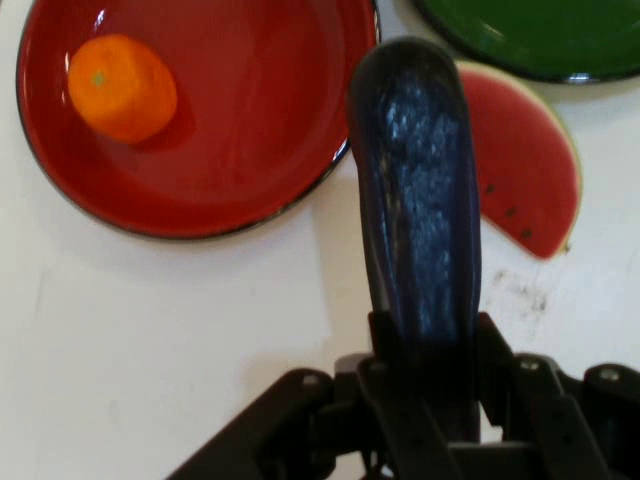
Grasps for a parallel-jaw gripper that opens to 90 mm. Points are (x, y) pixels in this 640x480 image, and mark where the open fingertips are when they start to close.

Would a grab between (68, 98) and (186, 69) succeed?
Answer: Yes

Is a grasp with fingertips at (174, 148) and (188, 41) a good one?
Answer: No

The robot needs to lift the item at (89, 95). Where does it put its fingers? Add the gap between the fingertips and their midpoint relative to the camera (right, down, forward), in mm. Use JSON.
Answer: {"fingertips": [[90, 143], [166, 42]], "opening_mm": 85, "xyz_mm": [-129, -98, 409]}

